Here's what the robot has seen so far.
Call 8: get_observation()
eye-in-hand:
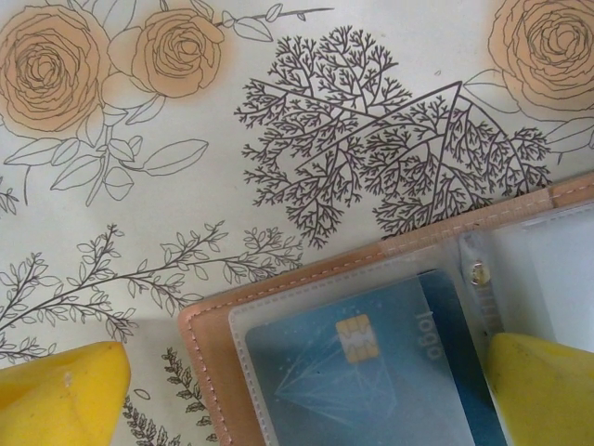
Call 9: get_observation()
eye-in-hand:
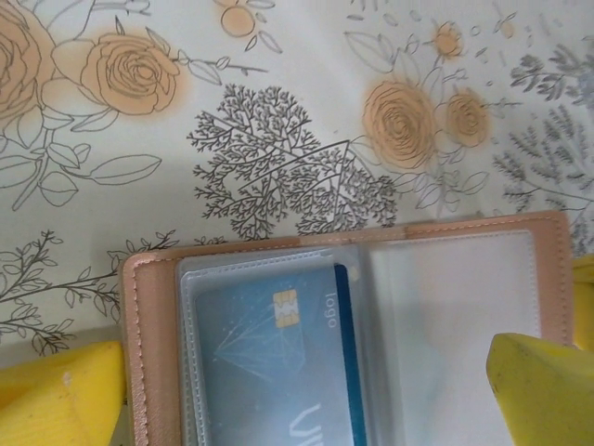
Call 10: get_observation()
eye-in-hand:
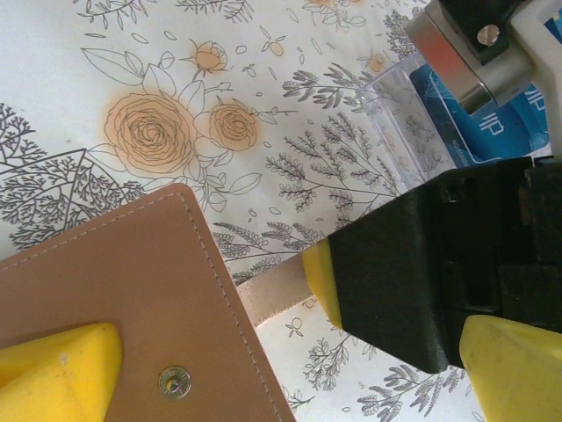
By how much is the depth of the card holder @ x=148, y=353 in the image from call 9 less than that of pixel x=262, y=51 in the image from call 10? 94 mm.
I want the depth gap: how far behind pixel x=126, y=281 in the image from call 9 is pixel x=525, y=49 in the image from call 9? About 93 mm.
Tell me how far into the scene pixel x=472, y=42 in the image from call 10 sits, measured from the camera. About 105 mm.
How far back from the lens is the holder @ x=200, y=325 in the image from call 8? About 102 mm.
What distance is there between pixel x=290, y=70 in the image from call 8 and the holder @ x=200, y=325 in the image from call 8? About 76 mm.
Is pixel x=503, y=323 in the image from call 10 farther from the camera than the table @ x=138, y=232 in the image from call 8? No.
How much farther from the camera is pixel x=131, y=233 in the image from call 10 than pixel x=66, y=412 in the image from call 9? 39 mm.
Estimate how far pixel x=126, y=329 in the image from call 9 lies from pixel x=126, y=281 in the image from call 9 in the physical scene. About 14 mm.
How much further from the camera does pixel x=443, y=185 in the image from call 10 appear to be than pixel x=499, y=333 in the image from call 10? About 26 mm.
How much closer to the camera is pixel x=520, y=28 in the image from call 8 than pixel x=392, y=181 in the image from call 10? 142 mm.
